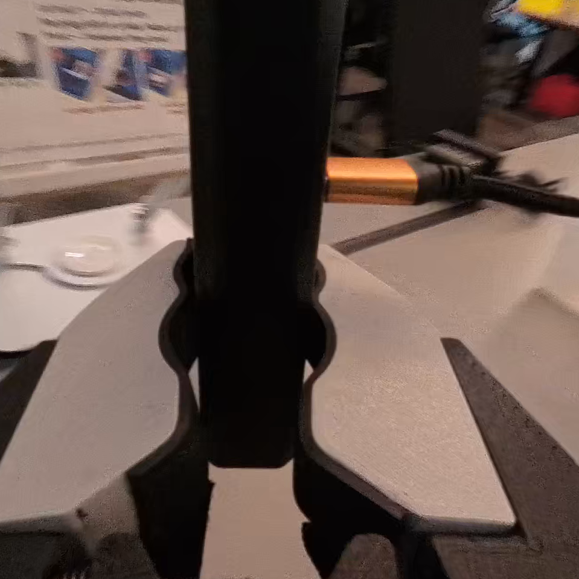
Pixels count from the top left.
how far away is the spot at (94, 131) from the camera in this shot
11.5 inches.

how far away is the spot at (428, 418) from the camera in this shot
3.1 inches.

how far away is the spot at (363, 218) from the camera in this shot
24.4 inches.

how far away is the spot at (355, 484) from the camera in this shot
2.7 inches.

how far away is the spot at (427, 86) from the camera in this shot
40.1 inches.

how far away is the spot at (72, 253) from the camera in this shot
16.9 inches.

